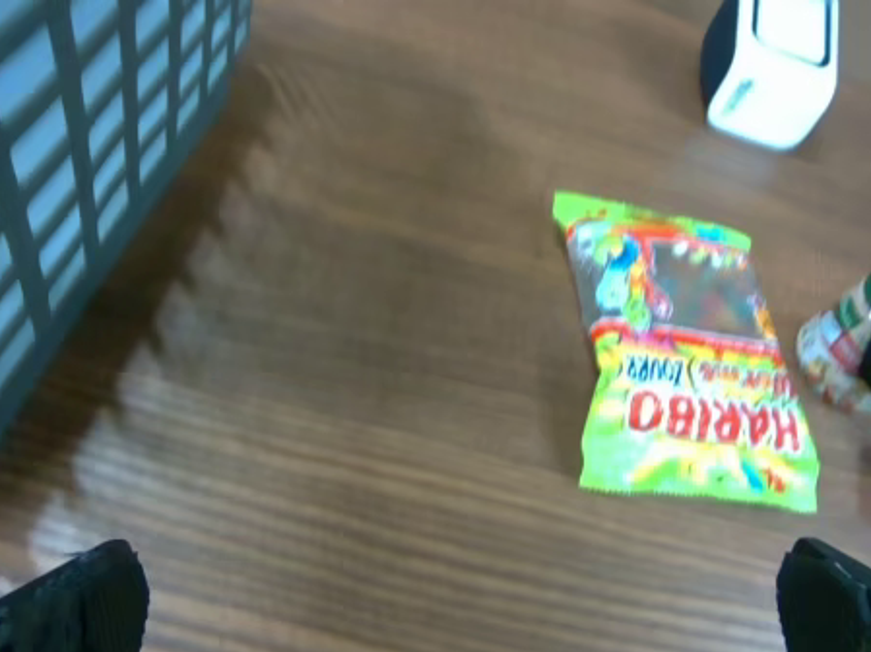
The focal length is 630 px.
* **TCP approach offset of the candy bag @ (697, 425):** 19.8 centimeters.
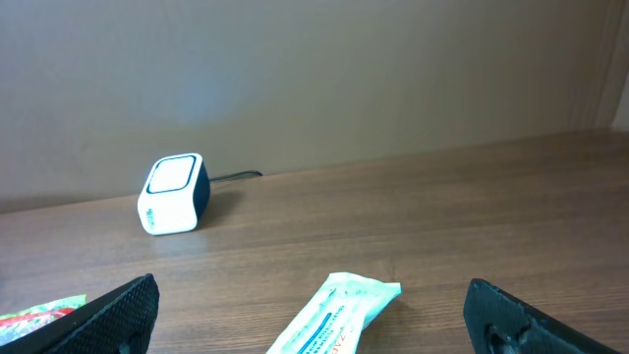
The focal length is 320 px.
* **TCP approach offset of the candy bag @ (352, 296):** 14.7 centimeters.
